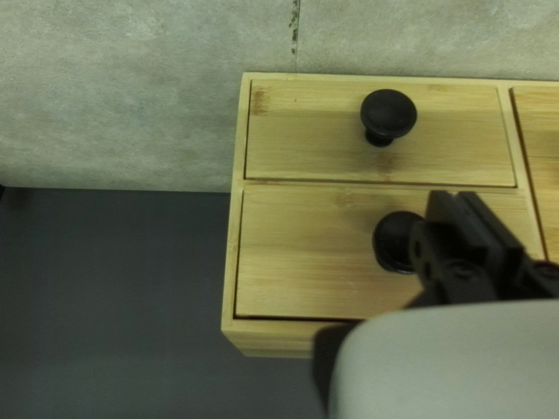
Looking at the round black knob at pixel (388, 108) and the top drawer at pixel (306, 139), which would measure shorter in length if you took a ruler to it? the round black knob
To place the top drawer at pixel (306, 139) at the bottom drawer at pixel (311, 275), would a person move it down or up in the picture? down
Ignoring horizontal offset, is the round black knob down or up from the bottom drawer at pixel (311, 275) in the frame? up
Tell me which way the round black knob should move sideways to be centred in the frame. left
